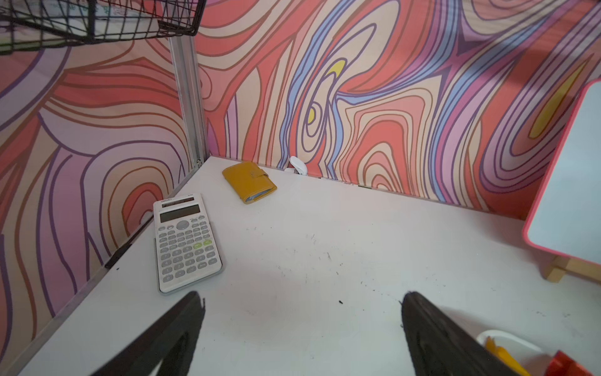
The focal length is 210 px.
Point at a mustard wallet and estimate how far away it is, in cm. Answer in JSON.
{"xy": [248, 181], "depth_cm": 45.5}
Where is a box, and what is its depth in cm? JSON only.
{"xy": [507, 340], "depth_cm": 29.8}
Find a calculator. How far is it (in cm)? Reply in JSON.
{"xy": [185, 242], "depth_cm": 32.7}
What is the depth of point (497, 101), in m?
0.429
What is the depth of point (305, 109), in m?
0.485
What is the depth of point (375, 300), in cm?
31.3
